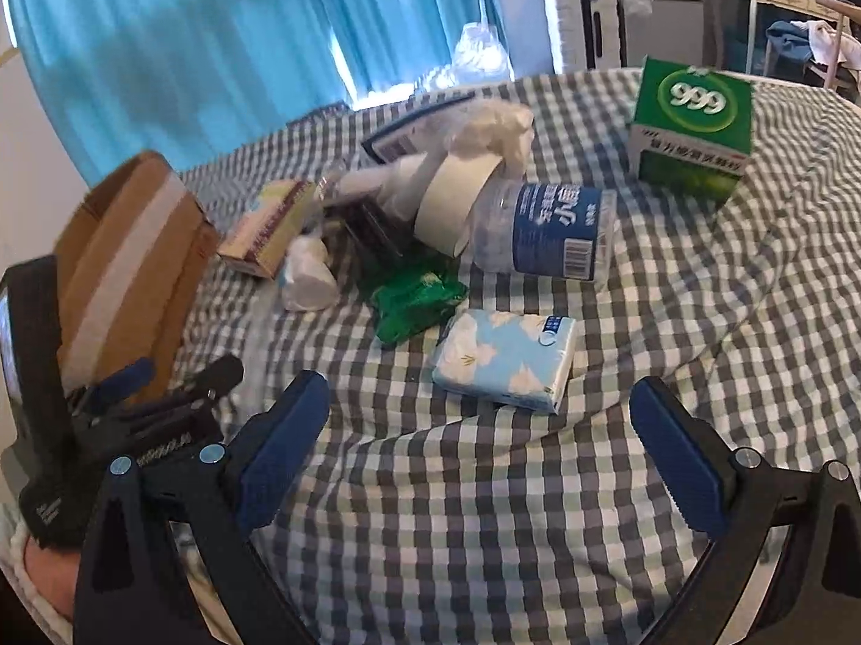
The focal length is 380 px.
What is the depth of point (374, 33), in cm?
181.0
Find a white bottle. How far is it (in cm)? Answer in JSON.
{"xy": [534, 229], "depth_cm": 22.4}
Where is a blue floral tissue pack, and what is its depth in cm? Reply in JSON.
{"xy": [506, 358], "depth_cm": 20.6}
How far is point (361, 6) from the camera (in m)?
1.673
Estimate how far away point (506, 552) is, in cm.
16.0
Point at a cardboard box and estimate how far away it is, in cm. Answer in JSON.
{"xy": [689, 141], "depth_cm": 22.6}
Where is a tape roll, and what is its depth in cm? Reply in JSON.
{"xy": [452, 193], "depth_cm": 23.9}
